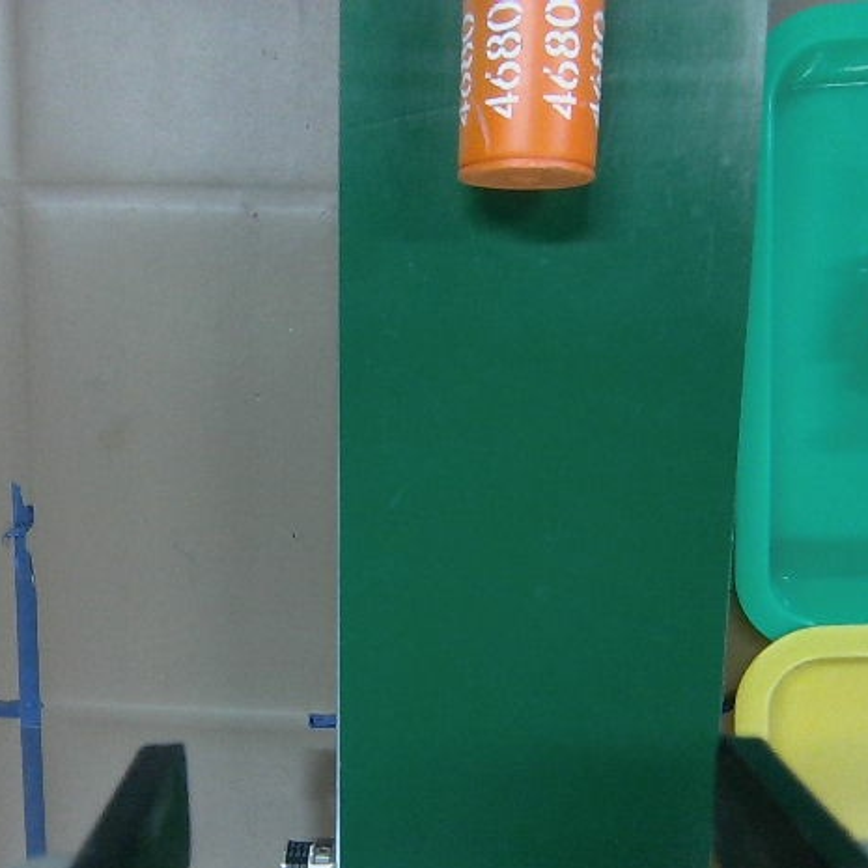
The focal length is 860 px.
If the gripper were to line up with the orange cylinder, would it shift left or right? right
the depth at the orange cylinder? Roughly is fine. 267 mm
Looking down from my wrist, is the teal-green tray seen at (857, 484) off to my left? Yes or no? no
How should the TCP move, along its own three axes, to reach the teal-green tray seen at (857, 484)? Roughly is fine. 199 mm right, 21 mm up, 226 mm forward
